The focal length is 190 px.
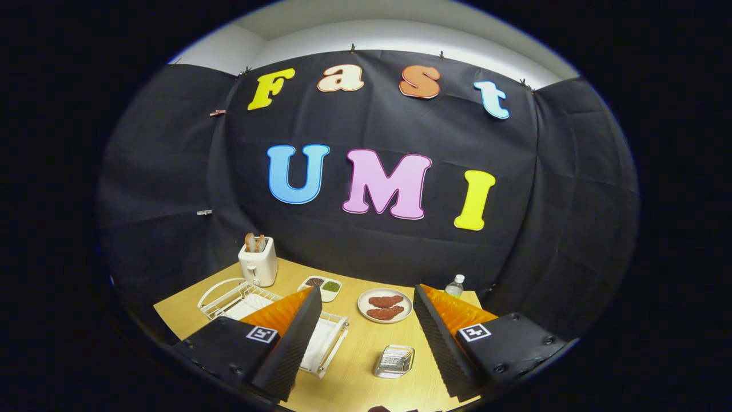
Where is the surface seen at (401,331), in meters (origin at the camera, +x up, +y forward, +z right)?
(-0.426, 0.474, 0.094)

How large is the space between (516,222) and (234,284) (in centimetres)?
129.4

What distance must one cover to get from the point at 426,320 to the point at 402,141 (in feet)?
2.38

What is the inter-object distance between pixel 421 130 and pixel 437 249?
0.58 metres

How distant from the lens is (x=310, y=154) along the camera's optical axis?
0.75 metres

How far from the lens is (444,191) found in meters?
0.72

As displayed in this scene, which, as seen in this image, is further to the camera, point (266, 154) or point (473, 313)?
point (266, 154)

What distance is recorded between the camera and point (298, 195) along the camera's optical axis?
0.81m

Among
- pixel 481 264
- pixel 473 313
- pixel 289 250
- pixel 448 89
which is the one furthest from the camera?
pixel 289 250

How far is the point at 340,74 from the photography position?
63.6 centimetres

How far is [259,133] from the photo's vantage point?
0.76m

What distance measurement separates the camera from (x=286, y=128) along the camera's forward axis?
2.417 ft

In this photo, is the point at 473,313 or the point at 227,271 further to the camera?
the point at 227,271

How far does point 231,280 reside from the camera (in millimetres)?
573

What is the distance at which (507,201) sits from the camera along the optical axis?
2.266 ft

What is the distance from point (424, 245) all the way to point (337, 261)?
0.41 metres

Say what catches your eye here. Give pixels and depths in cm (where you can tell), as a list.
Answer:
- dish rack (239, 296): 48.9 cm
- white toaster (259, 262): 56.6 cm
- wooden table (355, 366)
- small two-part dish (321, 286)
- water bottle (455, 286)
- basket (394, 361)

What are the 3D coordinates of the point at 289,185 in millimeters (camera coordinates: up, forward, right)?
(151, 800, -380)
